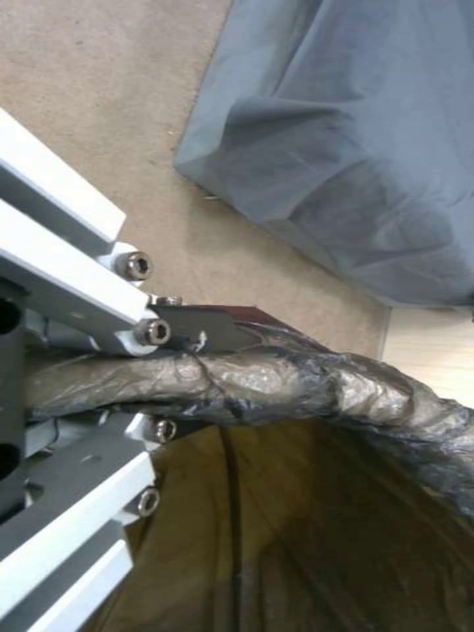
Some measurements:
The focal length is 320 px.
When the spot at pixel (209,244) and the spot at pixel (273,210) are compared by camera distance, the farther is the spot at pixel (209,244).
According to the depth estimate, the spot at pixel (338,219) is 51.9 cm from the camera.
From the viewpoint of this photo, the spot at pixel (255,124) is 41.7 cm away.
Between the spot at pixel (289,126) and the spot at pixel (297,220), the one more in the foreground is the spot at pixel (289,126).
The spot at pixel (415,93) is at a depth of 42.6 cm.
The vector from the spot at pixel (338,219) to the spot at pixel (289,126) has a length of 16.2 cm.
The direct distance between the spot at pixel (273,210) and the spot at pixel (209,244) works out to 18.4 cm.
